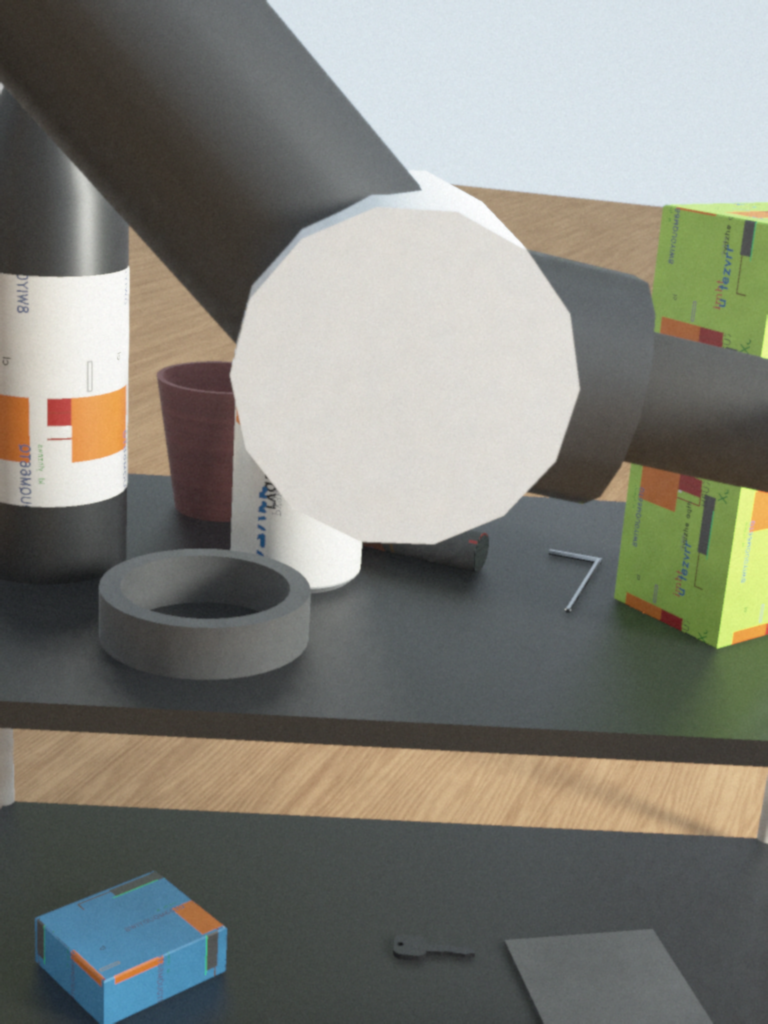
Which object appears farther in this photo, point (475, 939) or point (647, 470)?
point (475, 939)

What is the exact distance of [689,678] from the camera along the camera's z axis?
645 mm

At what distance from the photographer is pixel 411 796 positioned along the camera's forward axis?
1.010 metres

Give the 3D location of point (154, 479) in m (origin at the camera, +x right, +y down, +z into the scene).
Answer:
(-0.138, -0.020, 0.867)

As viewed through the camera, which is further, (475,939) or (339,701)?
(475,939)

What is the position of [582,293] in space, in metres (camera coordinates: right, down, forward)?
(0.058, -0.064, 0.424)

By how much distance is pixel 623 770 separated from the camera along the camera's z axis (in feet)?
3.497

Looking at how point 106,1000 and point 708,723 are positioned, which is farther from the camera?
point 106,1000

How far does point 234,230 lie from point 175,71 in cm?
4.5

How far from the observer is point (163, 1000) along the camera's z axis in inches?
30.17

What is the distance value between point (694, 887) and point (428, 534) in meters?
0.572

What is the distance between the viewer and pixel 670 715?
60.9 centimetres

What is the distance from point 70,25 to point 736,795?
813 mm

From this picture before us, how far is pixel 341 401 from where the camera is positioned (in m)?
0.396

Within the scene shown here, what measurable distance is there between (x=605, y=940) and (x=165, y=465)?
0.995m

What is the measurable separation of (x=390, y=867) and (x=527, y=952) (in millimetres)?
115

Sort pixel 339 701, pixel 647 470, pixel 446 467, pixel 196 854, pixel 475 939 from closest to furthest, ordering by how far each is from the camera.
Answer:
pixel 446 467, pixel 339 701, pixel 647 470, pixel 475 939, pixel 196 854

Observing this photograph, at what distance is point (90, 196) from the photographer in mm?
650

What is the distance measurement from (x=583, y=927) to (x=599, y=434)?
0.511 m

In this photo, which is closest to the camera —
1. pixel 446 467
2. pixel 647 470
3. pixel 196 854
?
pixel 446 467

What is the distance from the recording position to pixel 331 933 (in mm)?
832

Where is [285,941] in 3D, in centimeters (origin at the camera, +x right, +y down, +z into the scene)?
(-5.6, 24.5, 82.2)

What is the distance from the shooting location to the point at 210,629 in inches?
23.82
